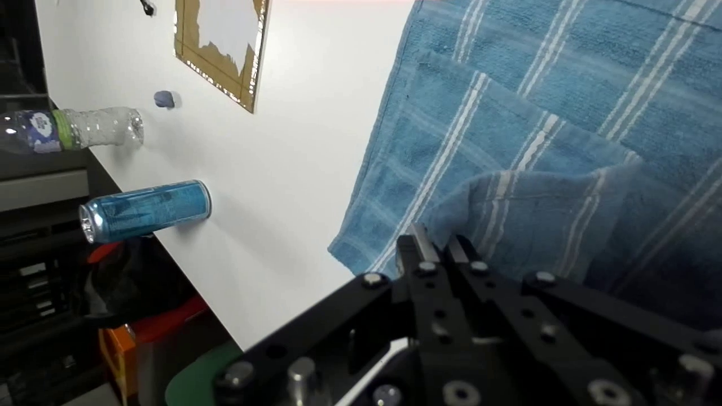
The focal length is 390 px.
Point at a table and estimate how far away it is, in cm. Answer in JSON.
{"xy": [294, 186], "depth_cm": 46.2}
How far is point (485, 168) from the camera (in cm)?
28.9
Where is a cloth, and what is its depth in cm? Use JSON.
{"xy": [637, 67], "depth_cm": 22.0}
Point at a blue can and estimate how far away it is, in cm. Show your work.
Position in the image: (149, 211)
Edge pixels: (141, 189), (150, 233)
Span in pixels = √((150 - 141)² + (233 - 189)²) = 45 px
Actual span ≈ 6.6 cm
Distance = focal length · actual span / span in pixels = 390 · 6.6 / 45 = 57.2 cm
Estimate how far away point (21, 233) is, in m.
3.661
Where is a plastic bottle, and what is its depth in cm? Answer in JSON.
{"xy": [96, 128], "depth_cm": 68.7}
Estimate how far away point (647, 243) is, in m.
0.231
